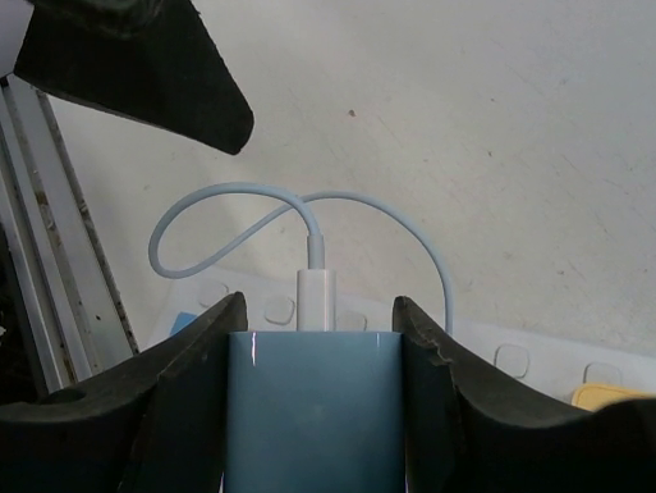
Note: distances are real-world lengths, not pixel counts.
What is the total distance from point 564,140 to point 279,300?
216 mm

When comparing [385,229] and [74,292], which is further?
[74,292]

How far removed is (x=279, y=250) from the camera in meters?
0.335

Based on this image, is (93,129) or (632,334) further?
(93,129)

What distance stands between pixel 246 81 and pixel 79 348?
0.789ft

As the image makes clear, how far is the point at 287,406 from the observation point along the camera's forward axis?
110mm

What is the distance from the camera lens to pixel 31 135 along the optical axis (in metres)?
0.458

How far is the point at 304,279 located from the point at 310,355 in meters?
0.023

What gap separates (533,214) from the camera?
0.311 m

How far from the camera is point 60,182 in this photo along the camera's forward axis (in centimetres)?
42.1

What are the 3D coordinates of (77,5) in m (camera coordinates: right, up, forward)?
(-0.037, 0.036, 0.075)

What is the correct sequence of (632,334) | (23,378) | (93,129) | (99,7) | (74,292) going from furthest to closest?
(93,129), (74,292), (23,378), (632,334), (99,7)

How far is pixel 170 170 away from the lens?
38.6cm

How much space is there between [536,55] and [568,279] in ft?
0.594

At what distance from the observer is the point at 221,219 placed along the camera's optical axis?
0.355 metres

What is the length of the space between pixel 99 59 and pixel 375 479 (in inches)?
5.70

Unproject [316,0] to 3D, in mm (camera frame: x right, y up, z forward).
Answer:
(-10, 218, 445)

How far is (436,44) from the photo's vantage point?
1.291 feet

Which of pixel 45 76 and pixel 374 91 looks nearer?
pixel 45 76

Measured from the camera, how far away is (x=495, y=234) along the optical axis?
0.309 metres

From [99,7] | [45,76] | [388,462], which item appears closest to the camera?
[99,7]

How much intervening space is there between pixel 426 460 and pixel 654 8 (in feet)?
1.374

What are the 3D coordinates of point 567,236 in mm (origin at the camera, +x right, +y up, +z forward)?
(145, 6, 300)
